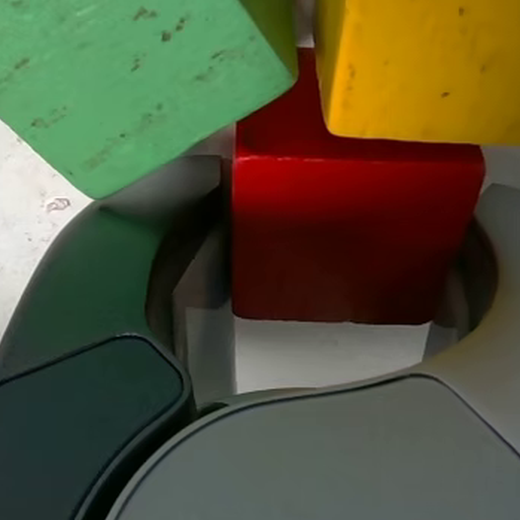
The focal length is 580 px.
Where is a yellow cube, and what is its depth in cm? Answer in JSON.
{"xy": [487, 5], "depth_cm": 7.0}
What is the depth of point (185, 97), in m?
0.08
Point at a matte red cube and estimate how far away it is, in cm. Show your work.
Pixel: (347, 227)
Edge pixels: (232, 182), (478, 192)
Size in pixels = √((478 − 232)² + (192 − 182)²) = 246 px
Physical size ≈ 3.8 cm
Depth = focal length × physical size / size in pixels = 580 × 3.8 / 246 = 9.0 cm
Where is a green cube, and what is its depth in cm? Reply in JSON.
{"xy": [116, 23], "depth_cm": 7.5}
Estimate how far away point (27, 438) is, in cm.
6.5
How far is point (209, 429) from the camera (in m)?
0.06
